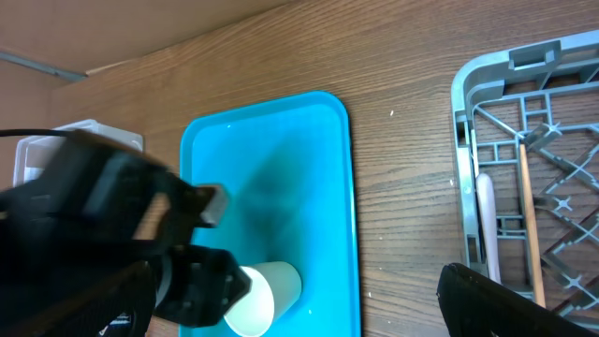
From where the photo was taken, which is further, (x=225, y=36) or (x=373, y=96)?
(x=225, y=36)

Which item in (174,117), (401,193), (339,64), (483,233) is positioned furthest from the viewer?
(174,117)

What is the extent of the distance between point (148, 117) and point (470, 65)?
1.840 feet

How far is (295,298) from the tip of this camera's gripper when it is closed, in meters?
0.311

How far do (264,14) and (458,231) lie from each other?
0.404 m

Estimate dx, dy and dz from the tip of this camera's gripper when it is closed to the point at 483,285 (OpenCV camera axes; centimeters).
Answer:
(4.7, -0.5, -2.0)

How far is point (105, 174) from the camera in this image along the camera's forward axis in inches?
7.32

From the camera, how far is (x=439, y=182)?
0.329 meters

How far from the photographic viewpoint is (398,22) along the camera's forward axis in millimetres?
365

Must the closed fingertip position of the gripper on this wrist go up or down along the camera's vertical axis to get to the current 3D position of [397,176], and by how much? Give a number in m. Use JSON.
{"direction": "up", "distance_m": 0.024}

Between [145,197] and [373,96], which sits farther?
[373,96]

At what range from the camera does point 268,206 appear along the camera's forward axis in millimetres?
434

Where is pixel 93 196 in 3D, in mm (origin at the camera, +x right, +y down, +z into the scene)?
(-123, 18, 183)

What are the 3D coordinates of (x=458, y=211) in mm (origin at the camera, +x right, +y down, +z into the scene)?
(169, 46, 318)

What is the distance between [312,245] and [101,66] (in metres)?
0.636

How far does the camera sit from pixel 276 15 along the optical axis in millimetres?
456

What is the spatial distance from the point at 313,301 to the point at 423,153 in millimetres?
227

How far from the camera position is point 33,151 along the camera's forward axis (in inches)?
26.23

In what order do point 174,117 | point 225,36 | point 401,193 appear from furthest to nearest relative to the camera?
point 174,117 → point 225,36 → point 401,193

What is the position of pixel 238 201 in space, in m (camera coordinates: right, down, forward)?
(-0.089, 0.053, 0.462)

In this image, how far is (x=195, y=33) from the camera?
0.534 meters

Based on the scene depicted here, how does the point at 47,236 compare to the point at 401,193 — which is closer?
the point at 47,236

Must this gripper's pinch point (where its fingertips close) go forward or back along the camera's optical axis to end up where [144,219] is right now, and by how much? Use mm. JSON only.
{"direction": "forward", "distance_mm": 116}

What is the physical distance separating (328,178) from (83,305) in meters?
0.337

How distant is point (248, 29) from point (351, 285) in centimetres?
40.5

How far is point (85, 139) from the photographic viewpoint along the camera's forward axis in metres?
0.184

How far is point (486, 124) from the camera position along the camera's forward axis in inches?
12.03
